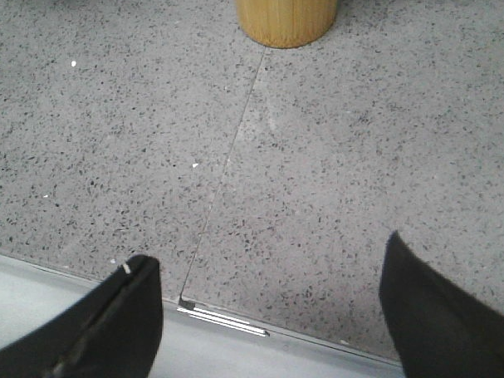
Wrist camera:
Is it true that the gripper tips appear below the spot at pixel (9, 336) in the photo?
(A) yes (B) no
(B) no
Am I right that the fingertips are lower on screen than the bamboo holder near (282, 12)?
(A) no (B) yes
(B) yes
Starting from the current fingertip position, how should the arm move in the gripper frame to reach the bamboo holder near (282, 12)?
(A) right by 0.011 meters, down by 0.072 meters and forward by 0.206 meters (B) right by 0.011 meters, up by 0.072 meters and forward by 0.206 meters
(B) right by 0.011 meters, up by 0.072 meters and forward by 0.206 meters
